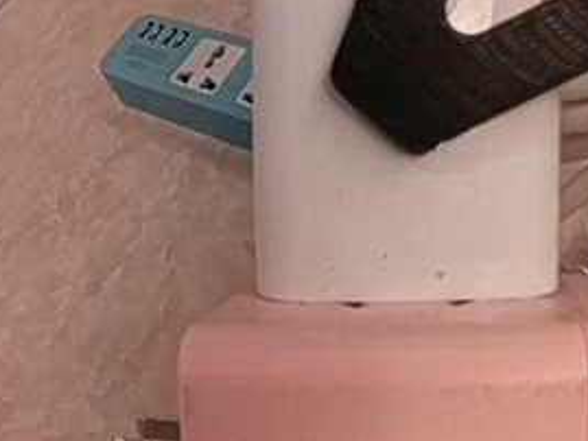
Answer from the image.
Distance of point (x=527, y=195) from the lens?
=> around 3.9in
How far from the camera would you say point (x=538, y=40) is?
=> around 3.4in
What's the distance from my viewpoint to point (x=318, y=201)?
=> around 4.0in
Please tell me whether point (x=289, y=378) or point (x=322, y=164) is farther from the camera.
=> point (x=322, y=164)
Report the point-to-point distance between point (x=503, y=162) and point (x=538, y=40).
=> around 0.7in
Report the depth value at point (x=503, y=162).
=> around 3.9in
